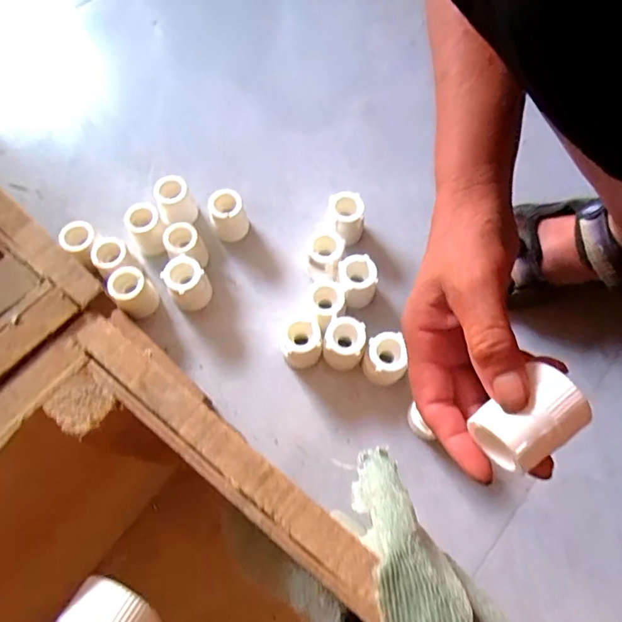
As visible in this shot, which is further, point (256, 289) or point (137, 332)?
point (256, 289)

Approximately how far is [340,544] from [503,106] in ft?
0.789

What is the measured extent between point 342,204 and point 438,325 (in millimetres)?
272

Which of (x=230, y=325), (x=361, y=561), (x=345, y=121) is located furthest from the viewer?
(x=345, y=121)

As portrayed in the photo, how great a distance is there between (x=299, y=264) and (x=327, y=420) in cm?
16.9

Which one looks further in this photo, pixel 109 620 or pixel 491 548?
pixel 491 548

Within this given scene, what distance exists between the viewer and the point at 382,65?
2.088 ft

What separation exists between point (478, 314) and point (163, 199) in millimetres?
383

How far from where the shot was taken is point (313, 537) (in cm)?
17.3

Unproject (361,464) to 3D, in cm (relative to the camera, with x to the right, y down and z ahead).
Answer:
(2.8, 8.6, 26.6)

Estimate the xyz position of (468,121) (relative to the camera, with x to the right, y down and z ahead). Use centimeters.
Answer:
(8.6, -10.4, 25.9)

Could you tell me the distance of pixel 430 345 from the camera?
0.817 ft

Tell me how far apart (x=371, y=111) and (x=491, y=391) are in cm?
49.1

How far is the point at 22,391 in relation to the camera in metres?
0.192

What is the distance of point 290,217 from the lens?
0.540m

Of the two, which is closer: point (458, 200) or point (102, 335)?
point (102, 335)

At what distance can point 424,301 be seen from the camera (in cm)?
24.7

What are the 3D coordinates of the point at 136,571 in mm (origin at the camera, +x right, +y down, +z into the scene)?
(-147, 220, 400)

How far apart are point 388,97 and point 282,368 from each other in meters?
0.396

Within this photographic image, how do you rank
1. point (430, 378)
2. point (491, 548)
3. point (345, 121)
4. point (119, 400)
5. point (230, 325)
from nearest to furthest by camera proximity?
point (119, 400) < point (430, 378) < point (491, 548) < point (230, 325) < point (345, 121)

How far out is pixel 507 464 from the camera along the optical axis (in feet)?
0.741

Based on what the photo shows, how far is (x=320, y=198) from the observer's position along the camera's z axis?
0.550 metres

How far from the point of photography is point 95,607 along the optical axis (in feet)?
0.617
